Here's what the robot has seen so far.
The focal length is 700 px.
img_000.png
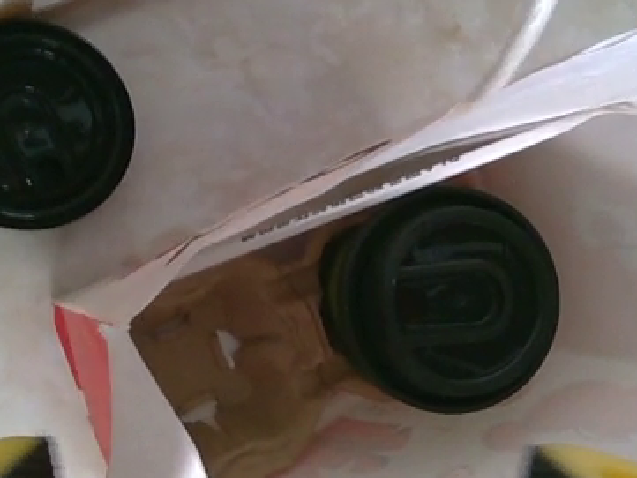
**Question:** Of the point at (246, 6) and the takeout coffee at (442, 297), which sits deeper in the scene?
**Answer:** The point at (246, 6).

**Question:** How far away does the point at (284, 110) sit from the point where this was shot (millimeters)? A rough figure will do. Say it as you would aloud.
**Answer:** Three hundred seventy-six millimetres.

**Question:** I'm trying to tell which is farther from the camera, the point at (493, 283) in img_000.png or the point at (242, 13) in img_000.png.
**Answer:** The point at (242, 13) in img_000.png.

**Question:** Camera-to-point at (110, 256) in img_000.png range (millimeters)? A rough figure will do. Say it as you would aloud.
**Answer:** Three hundred thirty-eight millimetres.

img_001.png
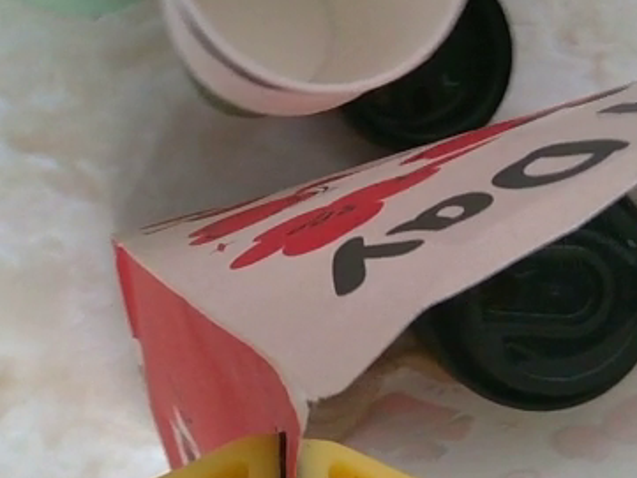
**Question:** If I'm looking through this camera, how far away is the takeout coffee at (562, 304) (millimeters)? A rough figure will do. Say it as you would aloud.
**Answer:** Three hundred eight millimetres.

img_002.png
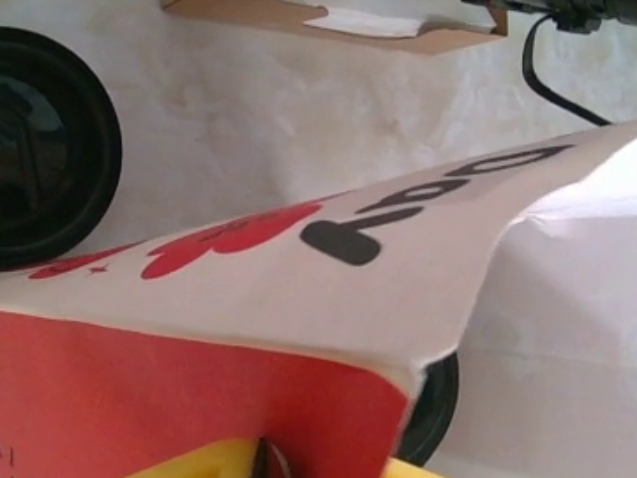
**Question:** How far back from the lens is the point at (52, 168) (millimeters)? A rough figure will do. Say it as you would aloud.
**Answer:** Two hundred seventy-six millimetres.

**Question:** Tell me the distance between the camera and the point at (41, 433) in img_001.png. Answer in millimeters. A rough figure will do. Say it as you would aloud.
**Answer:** Three hundred twenty-three millimetres.

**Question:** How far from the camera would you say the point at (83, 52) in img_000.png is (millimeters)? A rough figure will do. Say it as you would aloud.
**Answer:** Two hundred ninety-nine millimetres.

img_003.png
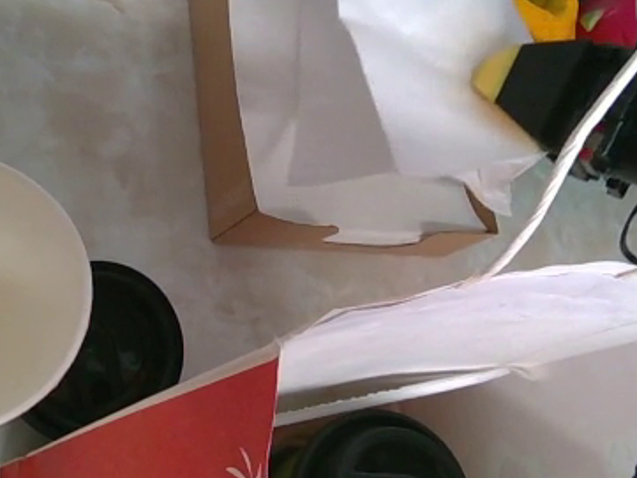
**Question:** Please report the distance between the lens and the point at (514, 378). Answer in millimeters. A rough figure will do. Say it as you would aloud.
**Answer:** Three hundred forty-two millimetres.

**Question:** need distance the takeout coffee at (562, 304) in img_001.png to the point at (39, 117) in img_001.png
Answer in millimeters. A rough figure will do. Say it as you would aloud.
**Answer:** Two hundred fifty-one millimetres.

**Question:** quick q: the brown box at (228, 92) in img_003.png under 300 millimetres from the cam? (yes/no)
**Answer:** No.

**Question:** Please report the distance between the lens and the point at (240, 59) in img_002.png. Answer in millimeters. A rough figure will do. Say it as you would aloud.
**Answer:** Three hundred sixty-four millimetres.

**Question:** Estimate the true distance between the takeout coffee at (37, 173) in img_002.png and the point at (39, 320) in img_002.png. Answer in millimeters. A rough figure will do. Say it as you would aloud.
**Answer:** One hundred sixty-one millimetres.

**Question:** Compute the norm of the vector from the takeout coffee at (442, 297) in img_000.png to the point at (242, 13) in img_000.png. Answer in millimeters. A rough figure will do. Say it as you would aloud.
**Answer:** One hundred ninety-six millimetres.

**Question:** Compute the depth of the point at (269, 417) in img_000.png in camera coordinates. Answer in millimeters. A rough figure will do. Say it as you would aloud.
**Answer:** Three hundred thirty-nine millimetres.

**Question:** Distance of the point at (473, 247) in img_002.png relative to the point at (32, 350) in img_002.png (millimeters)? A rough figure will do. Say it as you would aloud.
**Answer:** Ninety-three millimetres.

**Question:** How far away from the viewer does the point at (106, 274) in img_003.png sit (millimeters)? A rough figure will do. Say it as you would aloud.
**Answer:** Three hundred fifty millimetres.

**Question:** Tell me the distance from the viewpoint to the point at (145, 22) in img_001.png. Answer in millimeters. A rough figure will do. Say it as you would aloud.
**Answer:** Three hundred twenty-seven millimetres.

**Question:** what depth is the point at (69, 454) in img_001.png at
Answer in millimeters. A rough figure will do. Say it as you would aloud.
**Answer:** Three hundred twenty-six millimetres.

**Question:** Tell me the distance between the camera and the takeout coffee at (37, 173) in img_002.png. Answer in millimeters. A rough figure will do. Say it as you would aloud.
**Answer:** Two hundred seventy-three millimetres.

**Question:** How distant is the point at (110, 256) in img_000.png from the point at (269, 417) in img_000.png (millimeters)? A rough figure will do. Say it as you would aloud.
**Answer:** One hundred ten millimetres.

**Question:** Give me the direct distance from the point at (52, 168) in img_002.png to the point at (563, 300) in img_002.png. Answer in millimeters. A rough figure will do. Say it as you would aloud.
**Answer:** Two hundred fourteen millimetres.

